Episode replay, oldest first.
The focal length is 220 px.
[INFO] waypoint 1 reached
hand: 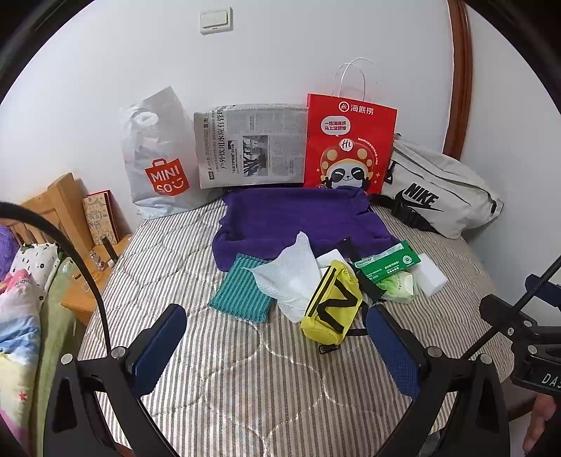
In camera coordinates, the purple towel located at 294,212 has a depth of 50.8 cm.
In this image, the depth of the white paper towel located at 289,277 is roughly 33.8 cm.
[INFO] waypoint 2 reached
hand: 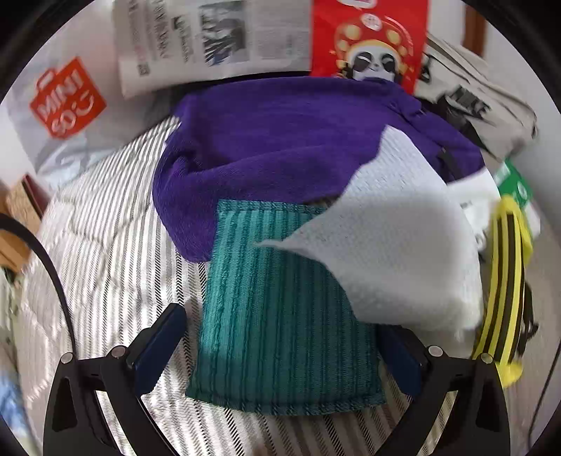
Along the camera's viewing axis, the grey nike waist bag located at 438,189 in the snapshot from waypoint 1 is 42.7 cm out.
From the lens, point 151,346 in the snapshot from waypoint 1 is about 6.9 cm away.
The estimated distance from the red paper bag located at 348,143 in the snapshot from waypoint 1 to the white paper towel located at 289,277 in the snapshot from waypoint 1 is 37.1 cm.
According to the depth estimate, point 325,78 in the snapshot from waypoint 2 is 24.5 cm from the camera.
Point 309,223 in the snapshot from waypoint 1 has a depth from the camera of 47.9 cm.
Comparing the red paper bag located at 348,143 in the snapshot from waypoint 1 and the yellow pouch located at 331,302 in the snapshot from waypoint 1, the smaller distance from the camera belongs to the yellow pouch.
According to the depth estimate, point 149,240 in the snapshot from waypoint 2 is 14.2 cm from the camera.
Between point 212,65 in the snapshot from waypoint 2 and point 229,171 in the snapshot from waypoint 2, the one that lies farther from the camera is point 212,65 in the snapshot from waypoint 2.
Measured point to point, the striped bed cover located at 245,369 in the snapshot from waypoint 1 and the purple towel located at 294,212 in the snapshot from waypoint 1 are 36.5 cm apart.
